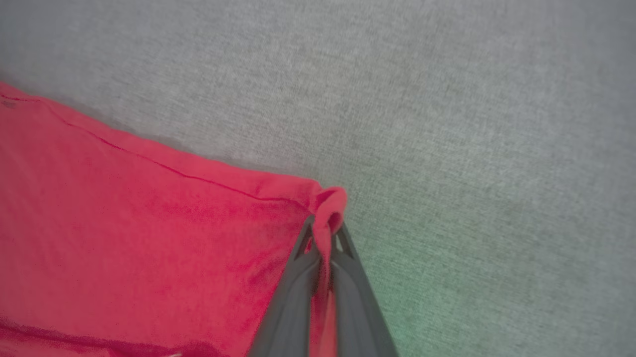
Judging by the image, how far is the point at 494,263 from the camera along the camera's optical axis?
0.376ft

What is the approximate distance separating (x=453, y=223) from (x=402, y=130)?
0.172ft

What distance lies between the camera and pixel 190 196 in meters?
0.122

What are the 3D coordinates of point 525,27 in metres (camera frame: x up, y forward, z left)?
(0.087, 0.132, -0.119)

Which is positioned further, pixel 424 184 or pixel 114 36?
pixel 114 36

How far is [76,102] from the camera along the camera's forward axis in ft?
0.470

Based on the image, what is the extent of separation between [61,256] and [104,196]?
1.60 inches

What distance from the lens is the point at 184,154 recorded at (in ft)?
0.408

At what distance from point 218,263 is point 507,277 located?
0.459 feet

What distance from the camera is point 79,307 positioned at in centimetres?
12.1

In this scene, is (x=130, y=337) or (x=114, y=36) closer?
(x=130, y=337)

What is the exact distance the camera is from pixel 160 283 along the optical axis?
4.68 inches

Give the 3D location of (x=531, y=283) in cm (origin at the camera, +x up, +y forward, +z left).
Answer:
(-5.1, 11.3, -10.3)

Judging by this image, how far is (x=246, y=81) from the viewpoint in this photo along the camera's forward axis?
13.4 cm

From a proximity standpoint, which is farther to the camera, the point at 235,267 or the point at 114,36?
the point at 114,36

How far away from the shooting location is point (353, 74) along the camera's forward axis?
131 millimetres

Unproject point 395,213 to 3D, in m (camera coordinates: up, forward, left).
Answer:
(-0.017, 0.120, -0.039)

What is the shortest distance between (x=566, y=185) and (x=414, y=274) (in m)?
0.089

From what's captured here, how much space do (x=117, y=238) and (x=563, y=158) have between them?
23.3 cm

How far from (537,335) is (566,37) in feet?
0.532

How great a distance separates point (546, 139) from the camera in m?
0.121
